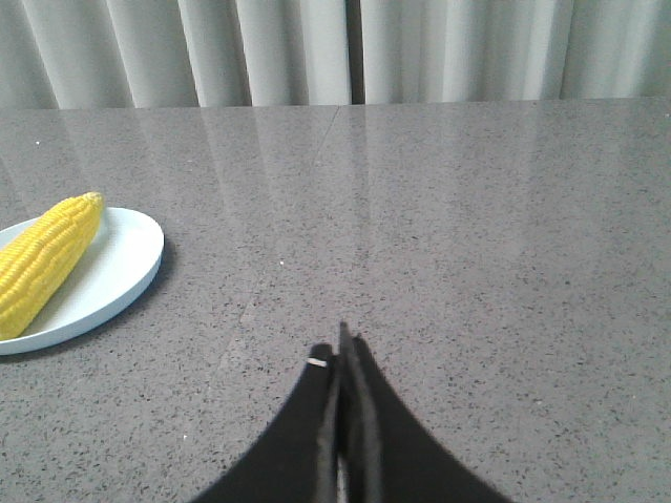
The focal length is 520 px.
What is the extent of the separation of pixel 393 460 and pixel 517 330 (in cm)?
30.3

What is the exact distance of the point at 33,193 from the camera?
585 millimetres

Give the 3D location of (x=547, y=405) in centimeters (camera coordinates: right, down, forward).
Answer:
(12.0, 8.8, 29.9)

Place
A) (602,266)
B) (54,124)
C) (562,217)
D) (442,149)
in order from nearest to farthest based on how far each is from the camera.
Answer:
1. (602,266)
2. (562,217)
3. (442,149)
4. (54,124)

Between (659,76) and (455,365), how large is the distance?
598mm

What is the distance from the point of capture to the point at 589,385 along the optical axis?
309mm

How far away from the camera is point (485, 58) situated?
72.1 cm

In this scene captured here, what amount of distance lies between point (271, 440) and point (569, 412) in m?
0.267

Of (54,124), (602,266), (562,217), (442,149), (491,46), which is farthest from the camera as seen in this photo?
(54,124)

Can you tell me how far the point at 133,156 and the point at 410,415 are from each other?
64.3 centimetres

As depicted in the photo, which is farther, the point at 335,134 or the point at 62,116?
the point at 62,116

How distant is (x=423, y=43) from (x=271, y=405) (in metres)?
0.583

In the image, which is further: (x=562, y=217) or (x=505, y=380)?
(x=562, y=217)

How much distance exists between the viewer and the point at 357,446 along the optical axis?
0.076 m

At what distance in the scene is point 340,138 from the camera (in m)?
0.655

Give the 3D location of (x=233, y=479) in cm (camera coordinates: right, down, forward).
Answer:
(-1.3, 2.9, 6.7)

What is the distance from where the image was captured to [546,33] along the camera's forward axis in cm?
67.4

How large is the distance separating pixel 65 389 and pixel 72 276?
0.421 feet

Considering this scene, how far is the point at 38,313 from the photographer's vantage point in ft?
1.298

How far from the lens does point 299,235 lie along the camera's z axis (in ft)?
1.535

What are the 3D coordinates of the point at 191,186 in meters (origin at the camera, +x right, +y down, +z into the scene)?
(-0.159, -0.072, 0.570)

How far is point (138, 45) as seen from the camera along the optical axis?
76.7 centimetres

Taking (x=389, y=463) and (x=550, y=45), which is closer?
(x=389, y=463)
